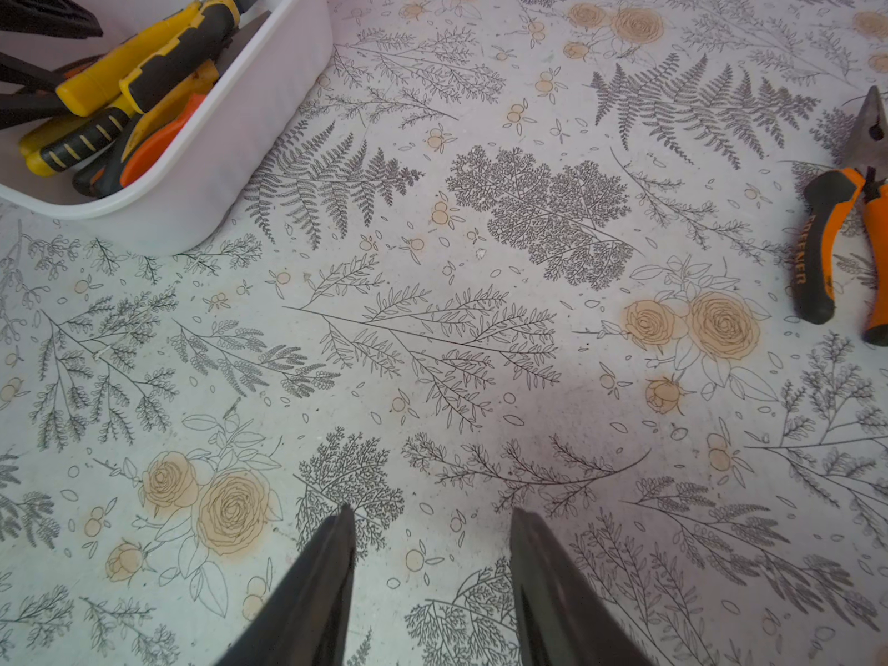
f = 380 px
<question>Which horizontal and vertical shift centers the end effector on the pliers @ column 833, row 190?</question>
<answer>0.238 meters right, 0.056 meters up</answer>
<question>Which horizontal and vertical shift centers the end effector on the white storage box @ column 167, row 211?</question>
<answer>0.144 meters left, 0.049 meters up</answer>
<question>remaining TCP advance to the pliers @ column 833, row 190?</question>
<answer>0.170 meters</answer>
<question>If I'm looking through this camera, how far away is the white storage box @ column 167, row 211?</question>
<answer>0.205 meters</answer>
